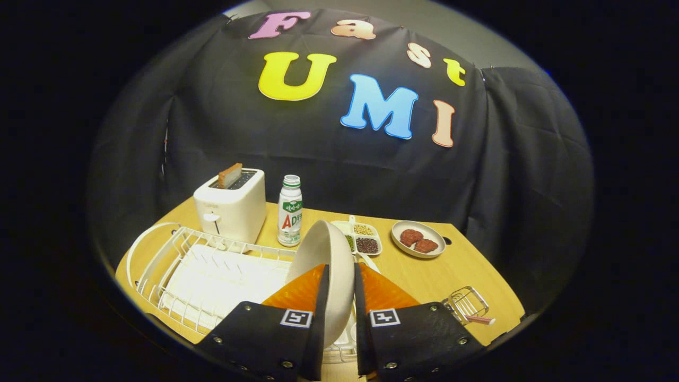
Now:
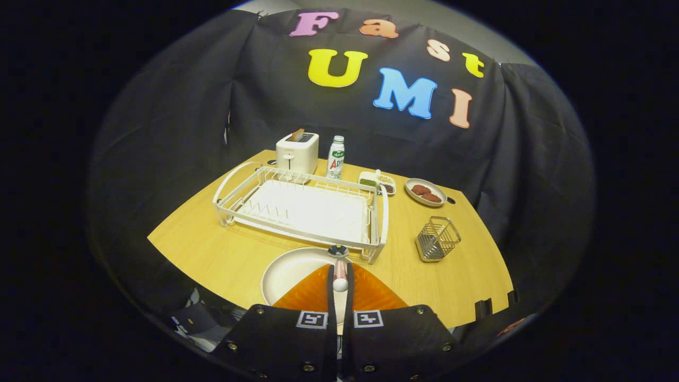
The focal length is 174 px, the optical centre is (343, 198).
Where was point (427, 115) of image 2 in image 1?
[407, 135]
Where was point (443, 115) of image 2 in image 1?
[425, 133]
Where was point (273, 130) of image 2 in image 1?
[212, 162]
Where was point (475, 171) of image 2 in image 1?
[459, 195]
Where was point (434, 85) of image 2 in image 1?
[414, 96]
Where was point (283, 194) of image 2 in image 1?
[215, 278]
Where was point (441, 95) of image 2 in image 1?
[422, 108]
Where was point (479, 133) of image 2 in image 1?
[463, 151]
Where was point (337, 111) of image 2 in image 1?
[292, 133]
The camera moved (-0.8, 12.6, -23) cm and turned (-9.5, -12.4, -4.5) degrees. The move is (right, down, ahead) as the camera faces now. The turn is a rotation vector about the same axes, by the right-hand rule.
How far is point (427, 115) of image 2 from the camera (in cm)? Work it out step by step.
Match in image 1: (407, 135)
Lens distortion: too large to triangulate
Depth by eye ≈ 82.9 cm
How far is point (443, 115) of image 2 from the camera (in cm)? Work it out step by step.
Match in image 1: (425, 133)
Lens distortion: too large to triangulate
Depth by eye ≈ 81.1 cm
